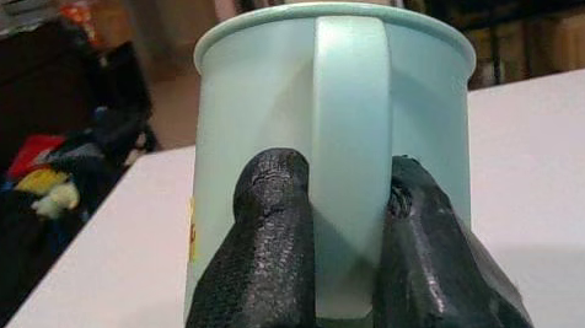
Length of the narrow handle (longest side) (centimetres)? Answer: 5.2 centimeters
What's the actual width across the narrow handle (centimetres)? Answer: 1.3 centimeters
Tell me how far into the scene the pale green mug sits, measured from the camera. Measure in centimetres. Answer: 8.4 centimeters
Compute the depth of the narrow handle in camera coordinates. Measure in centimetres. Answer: 8.3 centimeters
